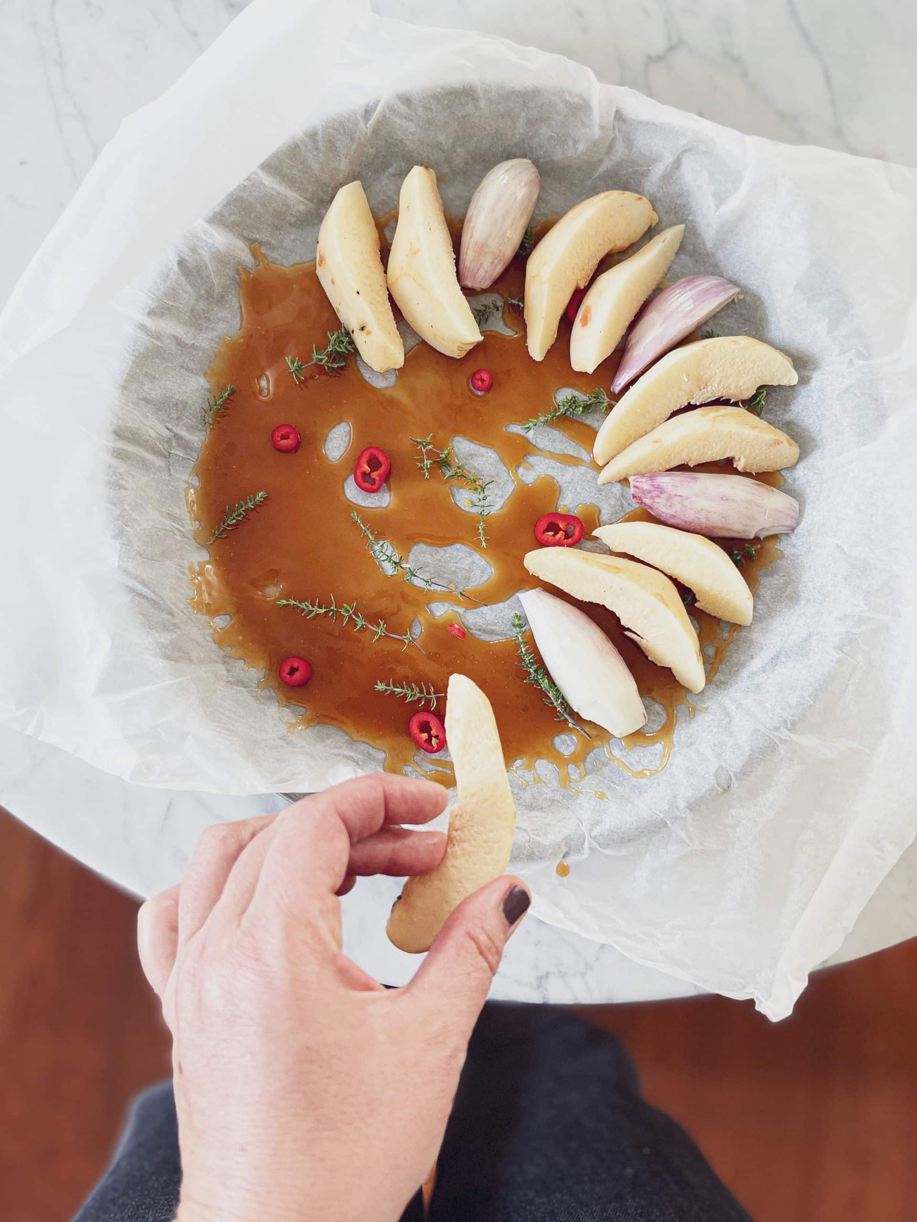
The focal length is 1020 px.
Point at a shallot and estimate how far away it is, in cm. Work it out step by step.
Location: (715, 504)
Opposite edges: (631, 490), (798, 517)
Size in pixels = √((798 − 631)² + (517 − 490)²) = 169 px
Real size ≈ 7.0 cm
Depth = focal length × real size ÷ size in pixels = 1020 × 7.0 ÷ 169 = 42.2 cm
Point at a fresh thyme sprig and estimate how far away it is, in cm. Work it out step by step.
Location: (347, 617)
Opposite edges: (278, 599), (424, 650)
Size in pixels = √((424 − 278)² + (650 − 599)²) = 155 px
Real size ≈ 6.5 cm
Depth = focal length × real size ÷ size in pixels = 1020 × 6.5 ÷ 155 = 42.8 cm
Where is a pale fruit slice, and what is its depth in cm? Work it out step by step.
Location: (465, 821)
Opposite edges: (428, 948), (489, 701)
Size in pixels = √((489 − 428)² + (948 − 701)²) = 254 px
Real size ≈ 8.2 cm
Depth = focal length × real size ÷ size in pixels = 1020 × 8.2 ÷ 254 = 32.9 cm
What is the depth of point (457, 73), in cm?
40.3
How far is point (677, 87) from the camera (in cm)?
43.1
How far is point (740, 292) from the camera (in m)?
0.429
